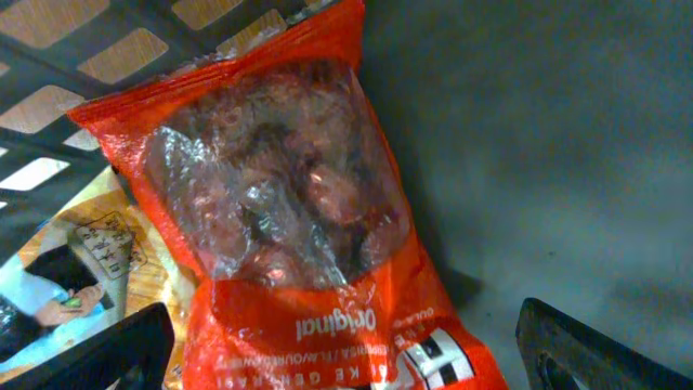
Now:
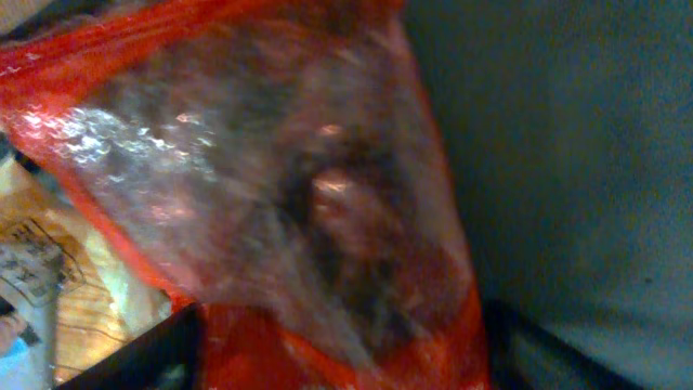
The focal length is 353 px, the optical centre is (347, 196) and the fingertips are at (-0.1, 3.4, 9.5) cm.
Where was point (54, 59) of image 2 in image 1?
[138, 102]
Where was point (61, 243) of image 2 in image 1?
[133, 231]
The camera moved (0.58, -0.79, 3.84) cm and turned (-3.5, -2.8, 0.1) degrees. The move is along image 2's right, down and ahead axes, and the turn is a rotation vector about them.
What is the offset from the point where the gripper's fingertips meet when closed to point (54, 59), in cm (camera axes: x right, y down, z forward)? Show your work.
Same point in image 1: (138, 102)
Lens distortion: small
Without the rotation = (138, 102) rotated by (3.5, 2.8, -0.1) degrees = (157, 82)
Disparity in x = 157 - 54 = 103 px
Pixels from centre = 157 - 347 = -190 px
Depth = (focal length · move right - pixels from centre · move ahead) / disparity = (353 · 0.58 - (-190) · 3.84) / 103 = (204.74 - (-729.6)) / 103 = 934.34 / 103 = 9.1 cm
Right of the camera ≈ -7.7 cm
Down from the camera ≈ -3.6 cm
Offset = (right, down, depth) - fingertips = (-7.7, -3.6, 9.1) - (-0.1, 3.4, 9.5) = (-7.6, -7.0, -0.4) cm
Would closing now pinch that exact spot? no
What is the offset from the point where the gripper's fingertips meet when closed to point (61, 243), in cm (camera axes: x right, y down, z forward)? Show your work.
Same point in image 1: (133, 231)
Lens distortion: small
Without the rotation = (133, 231) rotated by (3.5, 2.8, -0.1) degrees = (157, 209)
Disparity in x = 157 - 61 = 96 px
Pixels from centre = 157 - 347 = -190 px
Depth = (focal length · move right - pixels from centre · move ahead) / disparity = (353 · 0.58 - (-190) · 3.84) / 96 = (204.74 - (-729.6)) / 96 = 934.34 / 96 = 9.7 cm
Right of the camera = (x - centre x) · depth / focal length = (61 - 347) · 9.7 / 353 = -7.9 cm
Down from the camera = (y - centre y) · depth / focal length = (243 - 196) · 9.7 / 353 = 1.3 cm
Offset = (right, down, depth) - fingertips = (-7.9, 1.3, 9.7) - (-0.1, 3.4, 9.5) = (-7.8, -2.1, 0.2) cm
Would closing now pinch that exact spot? no
